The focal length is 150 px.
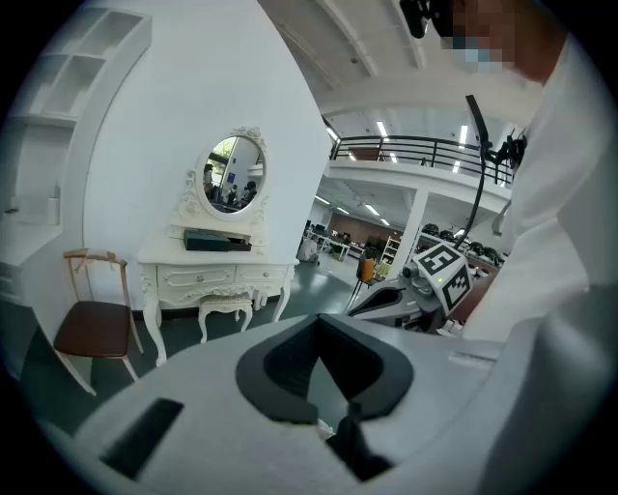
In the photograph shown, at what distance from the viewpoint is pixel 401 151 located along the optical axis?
3.355 metres

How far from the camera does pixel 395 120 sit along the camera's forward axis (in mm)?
2816

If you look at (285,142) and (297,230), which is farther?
(297,230)

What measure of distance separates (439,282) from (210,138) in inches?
52.18

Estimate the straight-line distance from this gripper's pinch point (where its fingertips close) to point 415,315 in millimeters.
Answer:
169

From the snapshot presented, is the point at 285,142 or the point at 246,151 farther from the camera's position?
the point at 285,142

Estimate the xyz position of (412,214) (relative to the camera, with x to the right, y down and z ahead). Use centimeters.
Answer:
(235.4, -75.5, 299.5)

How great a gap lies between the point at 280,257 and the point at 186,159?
1013mm

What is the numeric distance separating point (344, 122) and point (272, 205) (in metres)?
4.201

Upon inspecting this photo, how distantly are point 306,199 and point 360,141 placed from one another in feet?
12.362

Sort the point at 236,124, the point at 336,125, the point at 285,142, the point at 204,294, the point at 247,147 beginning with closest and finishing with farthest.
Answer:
the point at 204,294
the point at 236,124
the point at 247,147
the point at 285,142
the point at 336,125

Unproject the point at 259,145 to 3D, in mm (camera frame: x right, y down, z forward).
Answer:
(-447, -845, 1039)

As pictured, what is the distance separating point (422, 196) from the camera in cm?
284.5

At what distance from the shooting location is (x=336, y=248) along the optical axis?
239.74 inches

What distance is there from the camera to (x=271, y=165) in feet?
4.006

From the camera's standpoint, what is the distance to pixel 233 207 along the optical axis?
3.653 ft

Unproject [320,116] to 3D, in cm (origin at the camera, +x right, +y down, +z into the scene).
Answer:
(9.2, -159.6, 144.1)

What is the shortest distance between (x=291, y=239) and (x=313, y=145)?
3.879 ft

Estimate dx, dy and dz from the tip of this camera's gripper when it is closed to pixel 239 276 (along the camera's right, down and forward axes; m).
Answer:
(-0.476, 0.139, 0.763)

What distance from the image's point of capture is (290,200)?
1.563 metres

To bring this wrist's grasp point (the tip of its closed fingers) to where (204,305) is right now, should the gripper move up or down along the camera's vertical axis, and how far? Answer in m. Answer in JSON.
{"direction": "down", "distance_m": 0.320}

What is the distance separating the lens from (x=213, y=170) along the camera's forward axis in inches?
34.87

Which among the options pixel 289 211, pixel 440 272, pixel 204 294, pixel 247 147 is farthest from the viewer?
pixel 289 211

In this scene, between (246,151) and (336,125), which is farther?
(336,125)

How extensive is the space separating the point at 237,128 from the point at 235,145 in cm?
13.6

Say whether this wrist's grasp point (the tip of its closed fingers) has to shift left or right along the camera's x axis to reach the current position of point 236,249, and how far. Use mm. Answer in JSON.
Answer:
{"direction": "left", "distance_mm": 543}

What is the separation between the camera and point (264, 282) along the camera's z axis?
1032mm
